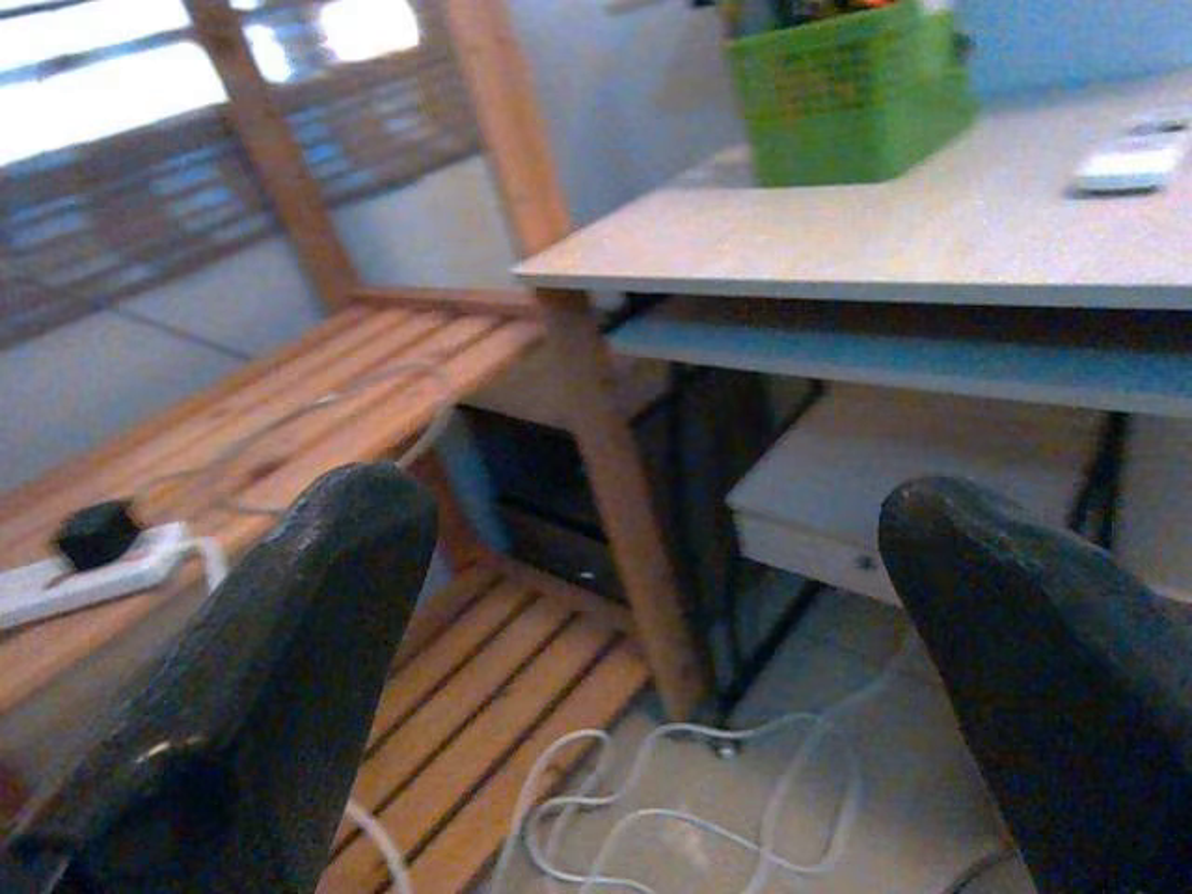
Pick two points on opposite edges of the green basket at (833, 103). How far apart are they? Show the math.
Physical span: about 17.7 cm
Endpoints: (748, 124), (966, 73)
Span in pixels = sqrt((966 - 748)^2 + (124 - 73)^2) = 224 px
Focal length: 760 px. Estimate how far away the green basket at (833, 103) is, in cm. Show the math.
Distance = focal length * physical span / span in pixels = 760 * 17.7 / 224 = 60.1 cm
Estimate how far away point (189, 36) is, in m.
0.86
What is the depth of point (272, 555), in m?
0.07
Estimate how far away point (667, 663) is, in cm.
94.5
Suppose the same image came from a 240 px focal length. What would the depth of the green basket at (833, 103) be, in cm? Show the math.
Distance = focal length * physical span / span in pixels = 240 * 17.7 / 224 = 19.0 cm
